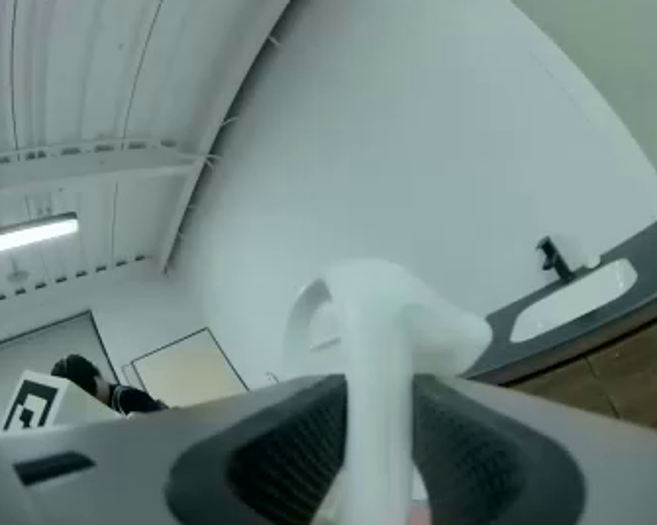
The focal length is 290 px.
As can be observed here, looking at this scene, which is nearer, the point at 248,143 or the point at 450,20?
the point at 450,20

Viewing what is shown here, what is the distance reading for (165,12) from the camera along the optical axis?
120.3cm

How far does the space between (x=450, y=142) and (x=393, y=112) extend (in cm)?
31.4

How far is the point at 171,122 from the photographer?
1917mm

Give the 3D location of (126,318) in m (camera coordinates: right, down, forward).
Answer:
(-2.283, 0.667, 3.138)

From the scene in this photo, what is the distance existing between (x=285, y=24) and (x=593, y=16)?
166.3 centimetres

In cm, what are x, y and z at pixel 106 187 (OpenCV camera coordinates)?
(-180.4, -54.7, 212.3)

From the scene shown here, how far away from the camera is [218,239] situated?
8.508ft

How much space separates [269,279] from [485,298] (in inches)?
59.45

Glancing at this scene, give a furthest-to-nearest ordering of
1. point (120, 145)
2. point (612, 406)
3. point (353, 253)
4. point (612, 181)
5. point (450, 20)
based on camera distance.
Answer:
point (120, 145) > point (353, 253) > point (450, 20) > point (612, 181) > point (612, 406)

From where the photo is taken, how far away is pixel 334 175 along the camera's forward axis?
154.5 centimetres

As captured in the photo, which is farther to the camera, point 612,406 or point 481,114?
point 481,114

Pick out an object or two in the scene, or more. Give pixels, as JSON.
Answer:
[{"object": "dish", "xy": [377, 449]}]

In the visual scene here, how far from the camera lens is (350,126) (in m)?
1.394

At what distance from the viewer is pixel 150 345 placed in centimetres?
308.5

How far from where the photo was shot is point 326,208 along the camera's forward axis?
5.415ft

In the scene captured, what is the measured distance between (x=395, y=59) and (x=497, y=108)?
0.534m

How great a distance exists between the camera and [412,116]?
3.820 feet
